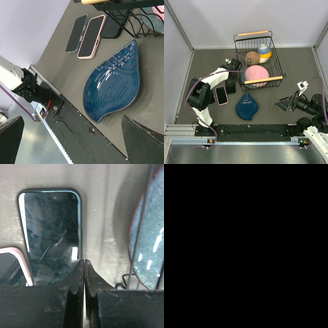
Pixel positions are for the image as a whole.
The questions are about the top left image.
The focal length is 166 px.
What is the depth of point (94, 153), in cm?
40.7
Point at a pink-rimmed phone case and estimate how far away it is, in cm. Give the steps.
Pixel: (91, 36)
Edges: (84, 59), (99, 15)
Apparent size = sqrt((99 - 84)^2 + (59 - 15)^2) = 46 px
Physical size: about 15.9 cm
Depth = focal length * physical size / apparent size = 166 * 15.9 / 46 = 57.4 cm
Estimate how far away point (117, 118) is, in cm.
39.6
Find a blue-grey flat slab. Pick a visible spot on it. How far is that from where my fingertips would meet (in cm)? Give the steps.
Where the fingertips would meet: at (72, 119), depth: about 14.9 cm
Blue-grey flat slab: at (77, 33), depth: about 62.3 cm
Ahead = object depth - fingertip depth = 62.3 - 14.9 = 47.4 cm
Right of the fingertips: about 0.8 cm
Down from the fingertips: about -26.0 cm
Total distance = sqrt(ahead^2 + right^2 + down^2) = sqrt(47.4^2 + 0.8^2 + (-26.0)^2) = 54.1 cm
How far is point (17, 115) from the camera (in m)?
0.787
